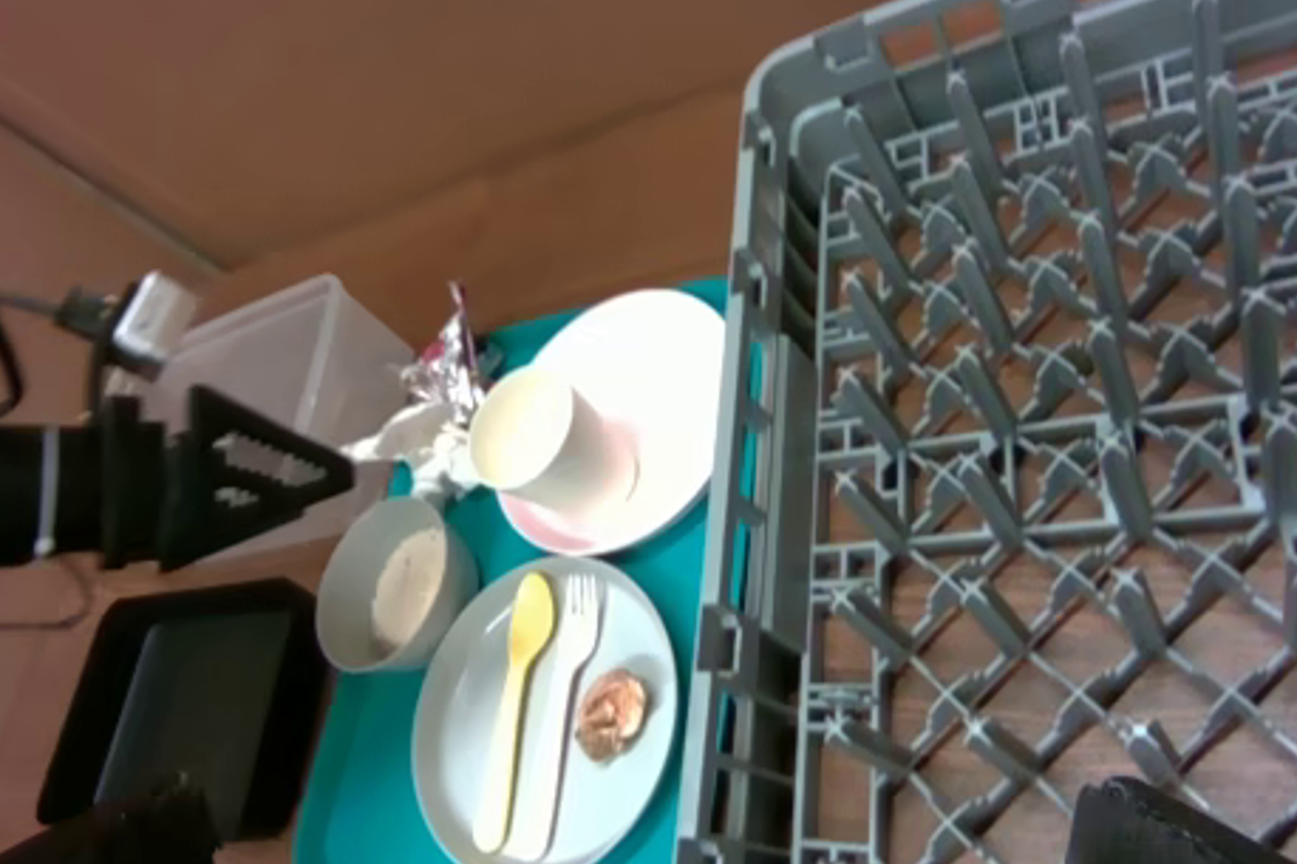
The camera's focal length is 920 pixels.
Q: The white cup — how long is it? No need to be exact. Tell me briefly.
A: 4 inches.
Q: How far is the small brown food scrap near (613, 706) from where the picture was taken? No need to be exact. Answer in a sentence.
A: I'd say 20 inches.
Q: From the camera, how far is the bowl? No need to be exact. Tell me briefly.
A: Roughly 25 inches.
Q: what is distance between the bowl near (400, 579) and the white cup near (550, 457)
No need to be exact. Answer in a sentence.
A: The distance is about 8 inches.
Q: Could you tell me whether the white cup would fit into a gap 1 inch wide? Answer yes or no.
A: No.
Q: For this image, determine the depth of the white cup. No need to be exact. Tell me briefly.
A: Roughly 20 inches.
